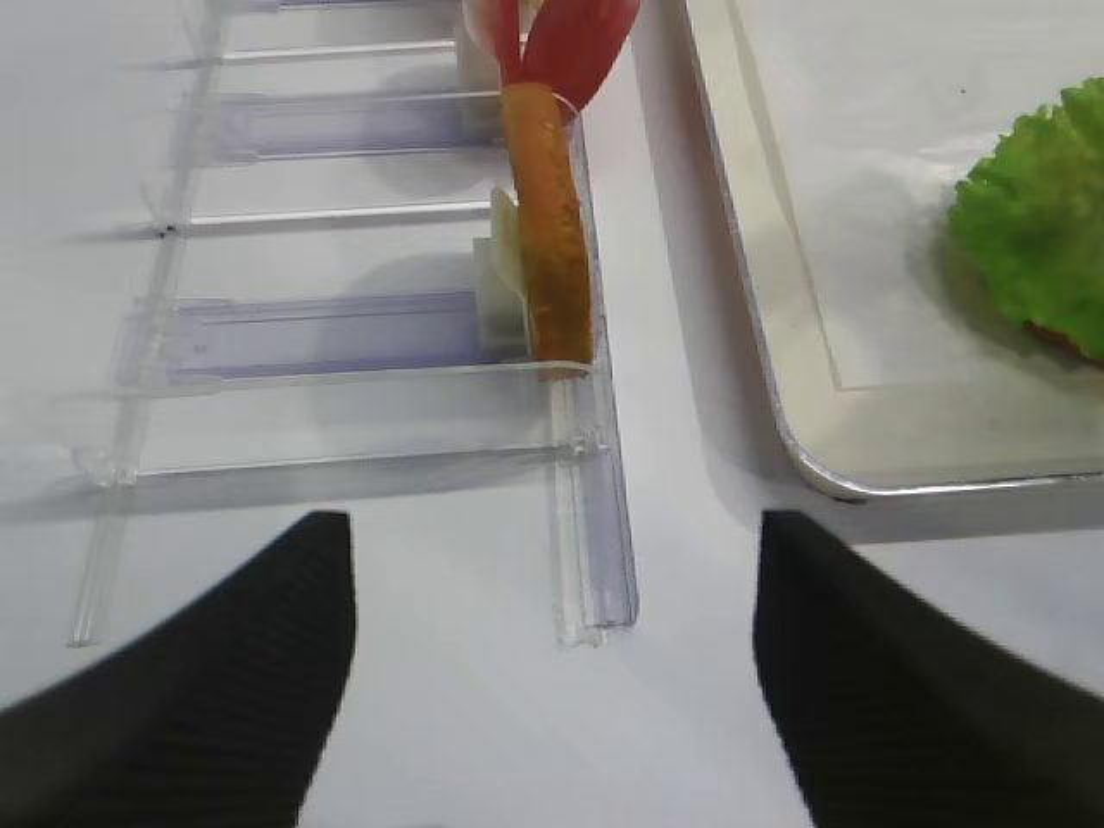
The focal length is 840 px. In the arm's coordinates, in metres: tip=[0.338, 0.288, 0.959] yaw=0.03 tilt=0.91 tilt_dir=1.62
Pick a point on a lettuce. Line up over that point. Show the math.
Lettuce: pixel (1044, 214)
Where the gripper would land: (565, 730)
Gap right in the image ≈ 0.152 m
Gap up in the image ≈ 0.140 m
Image right, in the arm's axes = (cos(yaw), sin(yaw)) = (cos(0.03), sin(0.03)) = (1.000, 0.030)
Image up, in the arm's axes = (-sin(yaw), cos(yaw)) = (-0.030, 1.000)
Move = gap right × image right + gap up × image up = 0.152 × (1.000, 0.030) + 0.140 × (-0.030, 1.000) = (0.148, 0.145) m
Goal = tip + move = (0.338, 0.288) + (0.148, 0.145) = (0.486, 0.433) m
Length of the move = √(0.148² + 0.145²) = 0.207 m
Lined up before moving (within 0.02 m)? 0.207 ≥ 0.02, so no
